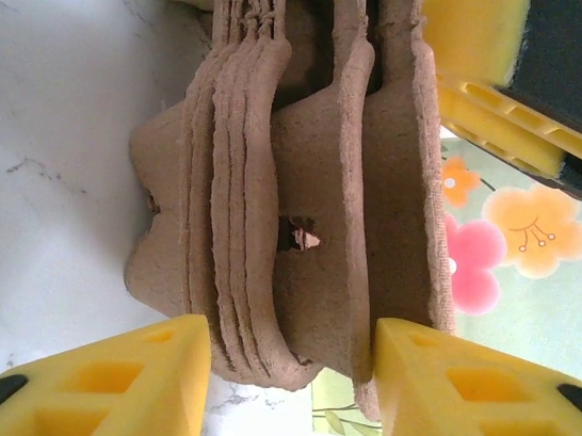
Depth to the green flowered packet at (504,262), please.
Options: 370 millimetres | 166 millimetres | 551 millimetres | 248 millimetres
248 millimetres
camera distance: the surface at (47,203) less than the surface at (418,75)?
Options: No | Yes
No
the surface at (301,328) further than 60 millimetres from cam
Options: Yes | No
Yes
Who's closer to the camera, the surface at (176,407) or the surface at (212,342)?
Options: the surface at (212,342) | the surface at (176,407)
the surface at (176,407)
